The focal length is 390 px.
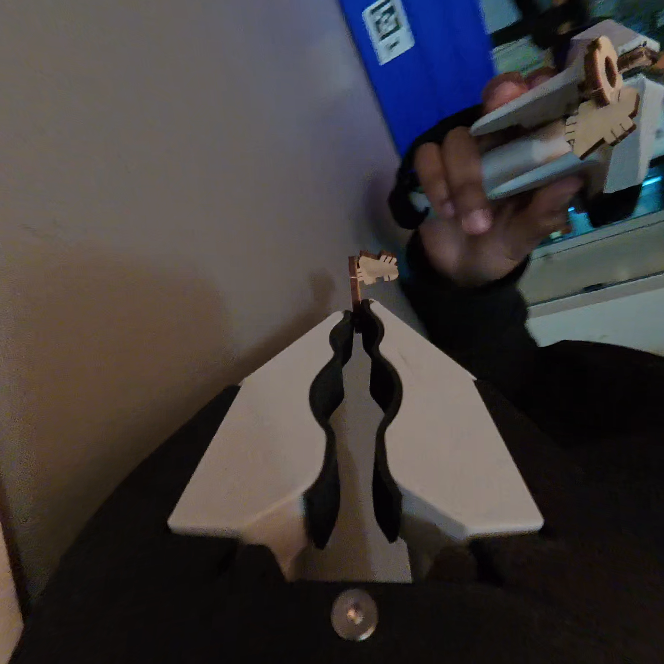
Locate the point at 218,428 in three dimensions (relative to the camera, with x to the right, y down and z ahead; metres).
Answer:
(-0.024, 0.021, 0.084)

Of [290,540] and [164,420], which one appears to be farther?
[164,420]

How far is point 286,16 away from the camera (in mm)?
243

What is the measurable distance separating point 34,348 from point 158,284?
3.7 cm

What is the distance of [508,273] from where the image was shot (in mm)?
277

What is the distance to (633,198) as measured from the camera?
0.540ft

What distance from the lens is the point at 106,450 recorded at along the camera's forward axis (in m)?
0.095

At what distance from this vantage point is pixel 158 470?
0.247 feet

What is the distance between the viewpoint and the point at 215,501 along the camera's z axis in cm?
6.9

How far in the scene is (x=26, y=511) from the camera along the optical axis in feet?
0.262

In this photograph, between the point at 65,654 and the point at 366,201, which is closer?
the point at 65,654

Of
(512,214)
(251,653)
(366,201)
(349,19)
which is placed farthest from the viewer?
(349,19)

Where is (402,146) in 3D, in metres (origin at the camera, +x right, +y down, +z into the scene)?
(0.071, -0.181, 0.386)

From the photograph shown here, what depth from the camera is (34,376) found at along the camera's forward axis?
0.286ft

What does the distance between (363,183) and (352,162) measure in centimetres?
1.7

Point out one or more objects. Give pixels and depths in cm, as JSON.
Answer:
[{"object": "grey table", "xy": [97, 85], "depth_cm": 11.9}]

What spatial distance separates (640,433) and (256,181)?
1.018 feet

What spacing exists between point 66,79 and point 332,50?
9.67 inches
